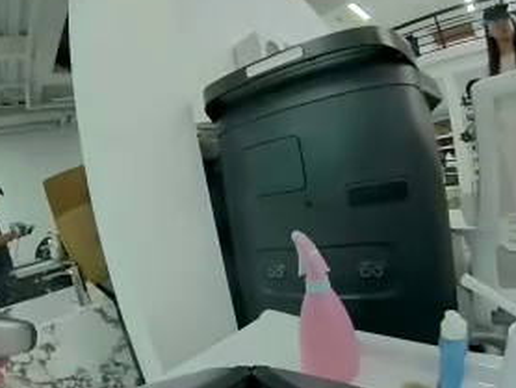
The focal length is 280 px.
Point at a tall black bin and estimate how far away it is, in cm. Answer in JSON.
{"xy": [327, 147], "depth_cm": 55.8}
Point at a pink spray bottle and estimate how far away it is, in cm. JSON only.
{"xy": [327, 331], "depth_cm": 34.2}
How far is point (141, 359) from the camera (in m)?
0.701
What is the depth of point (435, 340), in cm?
55.1
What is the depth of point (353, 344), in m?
0.346
